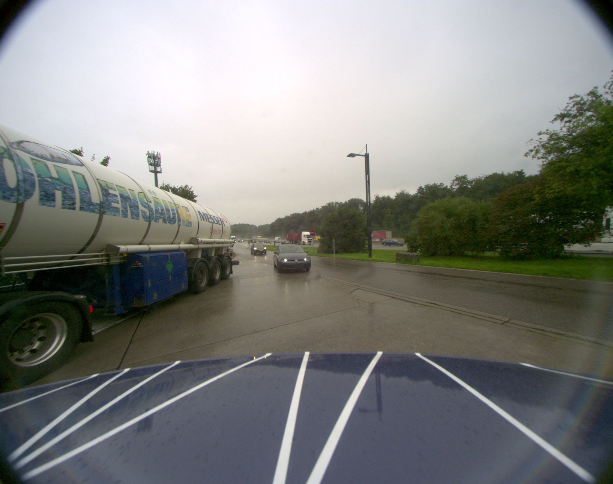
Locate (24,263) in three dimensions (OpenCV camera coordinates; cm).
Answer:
(-380, 26, 289)

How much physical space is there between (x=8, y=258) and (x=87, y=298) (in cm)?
206

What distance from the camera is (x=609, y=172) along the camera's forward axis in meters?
7.33

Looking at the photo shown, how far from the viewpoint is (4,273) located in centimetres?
266

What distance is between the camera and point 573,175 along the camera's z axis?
869 centimetres

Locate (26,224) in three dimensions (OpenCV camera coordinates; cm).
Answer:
(-355, -25, 271)

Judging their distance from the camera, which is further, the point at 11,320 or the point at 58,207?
the point at 58,207

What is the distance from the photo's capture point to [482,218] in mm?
13031

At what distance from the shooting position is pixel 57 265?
3370 millimetres

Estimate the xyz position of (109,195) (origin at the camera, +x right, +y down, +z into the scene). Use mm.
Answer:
(-3666, -899, 3989)

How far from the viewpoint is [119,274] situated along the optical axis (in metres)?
4.39

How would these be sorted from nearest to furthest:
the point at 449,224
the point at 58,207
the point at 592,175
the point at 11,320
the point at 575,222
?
1. the point at 11,320
2. the point at 58,207
3. the point at 592,175
4. the point at 575,222
5. the point at 449,224

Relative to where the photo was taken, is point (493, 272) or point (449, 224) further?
point (449, 224)

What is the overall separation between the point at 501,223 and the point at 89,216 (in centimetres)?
1636

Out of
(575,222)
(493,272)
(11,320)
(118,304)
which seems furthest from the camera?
(575,222)

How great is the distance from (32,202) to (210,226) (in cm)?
557

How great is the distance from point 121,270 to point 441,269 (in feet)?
40.9

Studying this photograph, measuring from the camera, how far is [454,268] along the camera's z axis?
10.8 meters

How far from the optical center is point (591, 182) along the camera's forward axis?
7.16 meters

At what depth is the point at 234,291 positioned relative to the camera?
770cm

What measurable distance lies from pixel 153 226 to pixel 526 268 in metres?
14.3

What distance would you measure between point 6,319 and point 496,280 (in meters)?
11.5

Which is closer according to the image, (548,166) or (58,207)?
(58,207)
